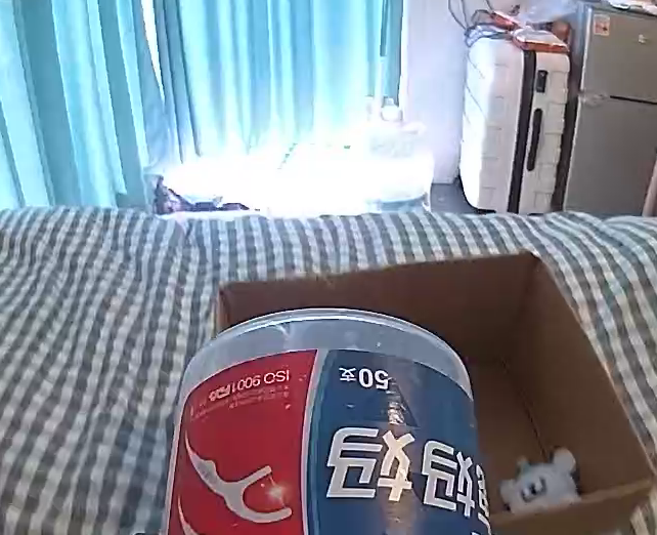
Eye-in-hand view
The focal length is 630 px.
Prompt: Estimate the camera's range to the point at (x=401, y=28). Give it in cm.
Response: The point at (x=401, y=28) sits about 220.6 centimetres away.

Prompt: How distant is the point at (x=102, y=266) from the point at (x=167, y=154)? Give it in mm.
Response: Approximately 1827 millimetres.

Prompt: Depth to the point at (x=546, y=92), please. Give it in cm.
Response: The point at (x=546, y=92) sits about 185.3 centimetres away.

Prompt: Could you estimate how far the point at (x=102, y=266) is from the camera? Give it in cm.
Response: Depth: 60.4 centimetres.

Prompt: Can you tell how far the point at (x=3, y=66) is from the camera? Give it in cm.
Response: Roughly 115.8 centimetres from the viewpoint.

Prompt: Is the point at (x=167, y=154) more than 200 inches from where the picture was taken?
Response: No.

